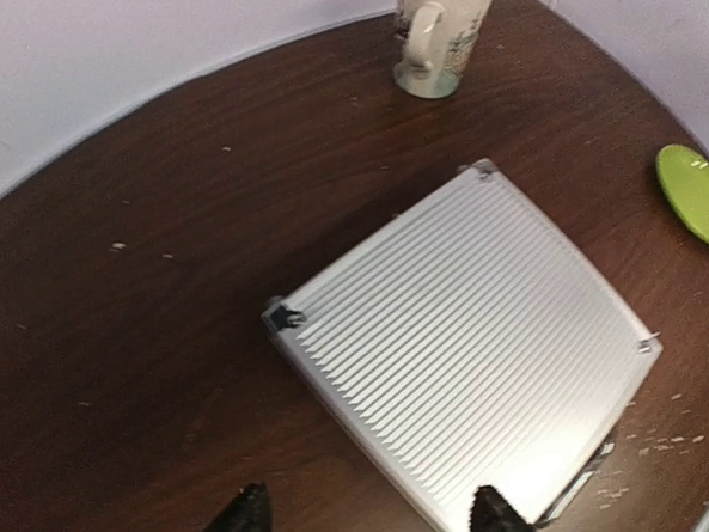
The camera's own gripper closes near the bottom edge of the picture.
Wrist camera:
Left or right of the gripper: the case?
Answer:
Right.
Along the approach direction, how far must the gripper still advance to reach the case? Round it.
Answer:
5 in.
